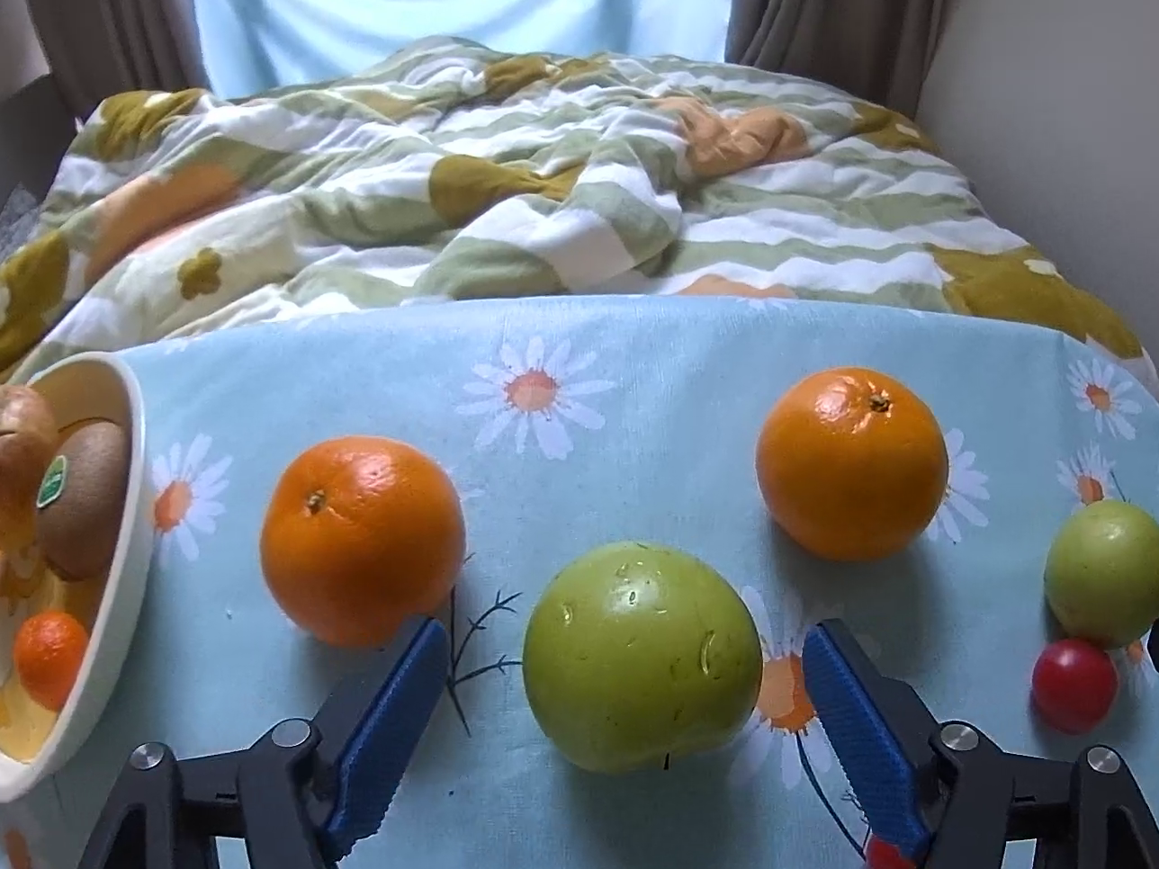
In the photo, the tiny red fruit at pixel (889, 867) appears, relative to the large green apple at pixel (642, 656), more to the right.
In this shot, the vertical image direction of the large green apple at pixel (642, 656) with respect to the tiny red fruit at pixel (889, 867) is up.
